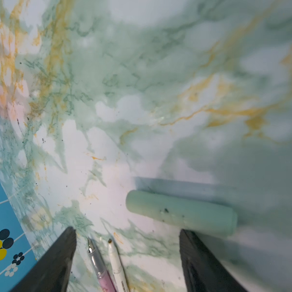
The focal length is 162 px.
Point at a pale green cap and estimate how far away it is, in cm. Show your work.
Pixel: (182, 214)
Endpoints: (125, 200), (236, 225)
Apparent size = √((236 − 125)² + (225 − 200)²) = 114 px
Physical size ≈ 6.1 cm
Distance = focal length × physical size / apparent size = 162 × 6.1 / 114 = 8.7 cm
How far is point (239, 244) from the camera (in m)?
0.077
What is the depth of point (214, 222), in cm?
7.3
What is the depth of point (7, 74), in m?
0.181
